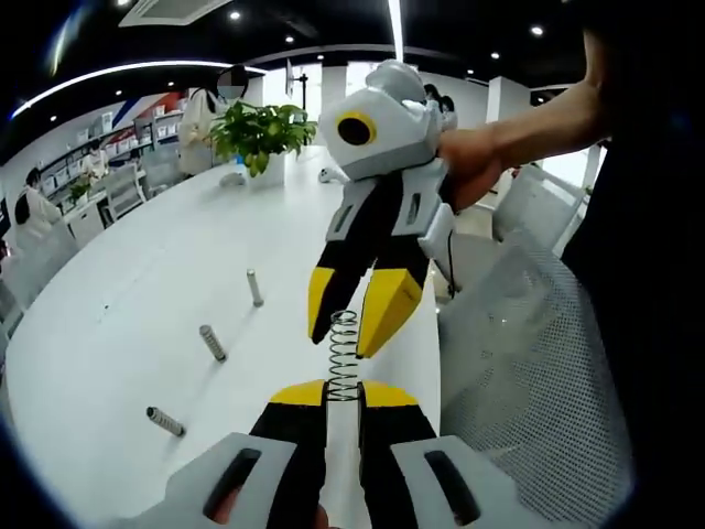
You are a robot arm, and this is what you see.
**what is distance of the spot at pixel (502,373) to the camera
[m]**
0.212 m.

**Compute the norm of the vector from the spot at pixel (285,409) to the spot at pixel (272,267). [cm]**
34.0 cm.

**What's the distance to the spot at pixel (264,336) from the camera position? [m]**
0.275 m.

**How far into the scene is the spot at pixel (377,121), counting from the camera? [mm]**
121 mm.

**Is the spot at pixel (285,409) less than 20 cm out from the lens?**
Yes.

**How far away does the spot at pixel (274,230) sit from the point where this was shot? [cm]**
49.6 cm.

